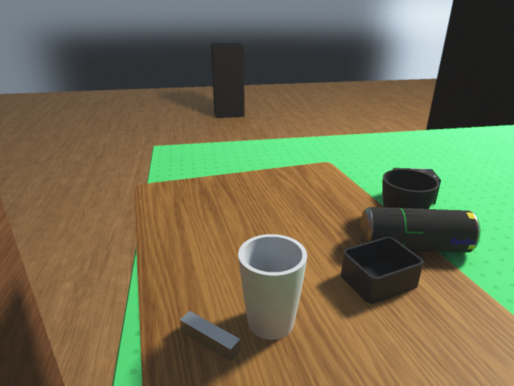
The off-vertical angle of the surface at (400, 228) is 32 deg.
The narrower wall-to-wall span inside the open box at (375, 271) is 5.2cm.
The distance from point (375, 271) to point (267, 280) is 18.5cm.
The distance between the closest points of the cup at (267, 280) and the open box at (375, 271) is 7.8cm.
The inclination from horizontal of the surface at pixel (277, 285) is 86 deg.
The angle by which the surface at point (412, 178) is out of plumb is 7 deg.
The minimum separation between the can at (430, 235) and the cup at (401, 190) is 1.1cm.
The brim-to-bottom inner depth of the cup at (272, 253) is 8.0cm.
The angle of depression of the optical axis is 27 deg.
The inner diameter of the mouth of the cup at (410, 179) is 6.9cm.
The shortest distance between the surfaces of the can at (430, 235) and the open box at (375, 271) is 0.4cm.
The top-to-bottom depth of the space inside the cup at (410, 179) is 5.7cm.
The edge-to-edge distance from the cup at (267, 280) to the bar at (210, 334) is 2.2cm.
